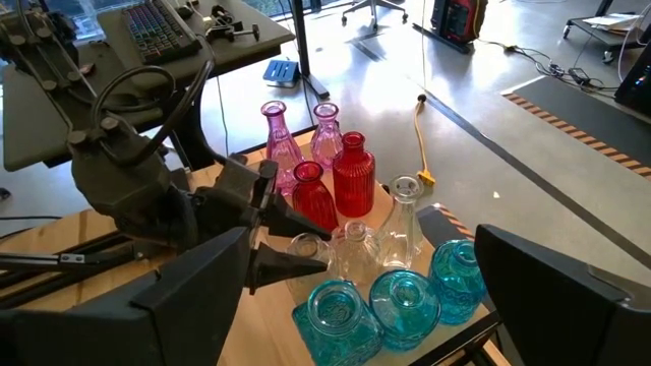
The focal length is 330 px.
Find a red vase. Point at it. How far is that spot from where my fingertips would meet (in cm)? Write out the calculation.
Where the fingertips would meet: at (363, 240), depth: about 10.9 cm
Red vase: at (353, 163), depth: about 42.8 cm
Ahead = object depth - fingertip depth = 42.8 - 10.9 = 31.9 cm
Right of the fingertips: about 1.8 cm
Down from the fingertips: about -4.5 cm
Total distance = sqrt(ahead^2 + right^2 + down^2) = sqrt(31.9^2 + 1.8^2 + (-4.5)^2) = 32.3 cm
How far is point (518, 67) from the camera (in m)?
2.701
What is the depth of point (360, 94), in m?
2.569
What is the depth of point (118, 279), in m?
0.604
